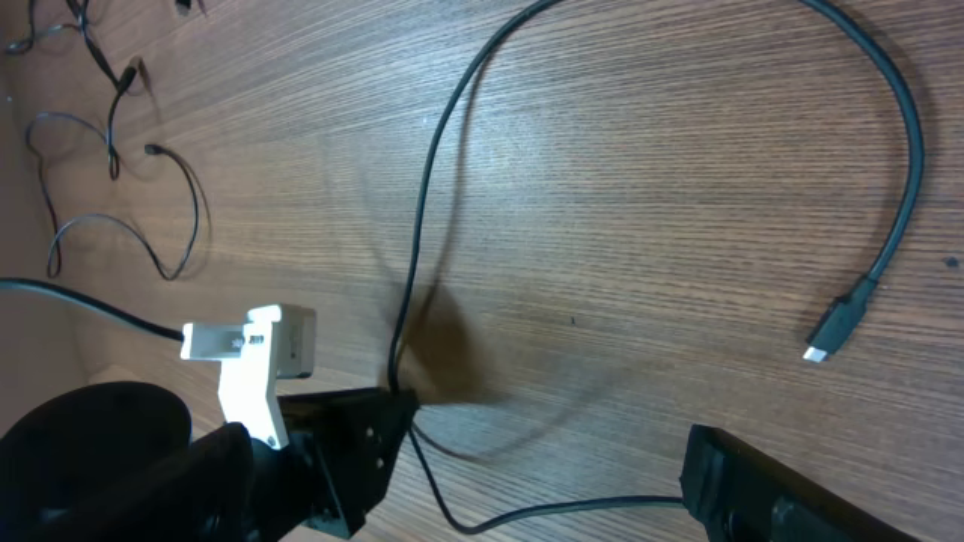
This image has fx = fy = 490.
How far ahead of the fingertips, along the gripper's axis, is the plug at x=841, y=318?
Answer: 10.0 cm
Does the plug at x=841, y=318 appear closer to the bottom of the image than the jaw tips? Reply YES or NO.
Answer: NO
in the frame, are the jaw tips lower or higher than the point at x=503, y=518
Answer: higher
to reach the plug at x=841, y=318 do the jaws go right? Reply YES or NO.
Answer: YES
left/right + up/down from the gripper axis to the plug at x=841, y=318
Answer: right: 14.7 cm, down: 2.8 cm
